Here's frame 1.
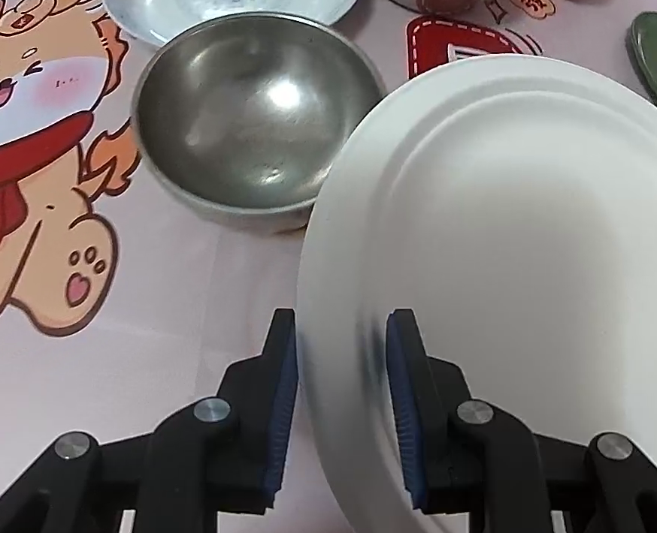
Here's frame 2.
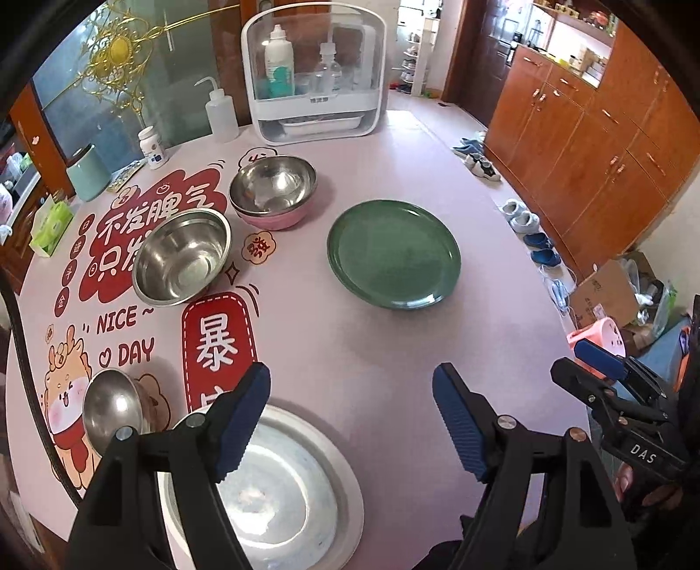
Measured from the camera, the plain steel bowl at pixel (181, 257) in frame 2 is 33.0 centimeters away.
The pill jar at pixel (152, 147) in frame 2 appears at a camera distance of 40.1 centimeters.
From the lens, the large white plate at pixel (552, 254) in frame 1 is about 15.9 centimeters away.
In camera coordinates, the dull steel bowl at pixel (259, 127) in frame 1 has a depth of 20.6 centimeters.
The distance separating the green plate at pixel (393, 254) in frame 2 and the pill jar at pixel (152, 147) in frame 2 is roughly 56.1 centimeters.
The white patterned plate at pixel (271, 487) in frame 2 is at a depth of 21.2 centimeters.
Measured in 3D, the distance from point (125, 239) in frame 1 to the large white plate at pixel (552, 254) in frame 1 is 19.3 centimeters.
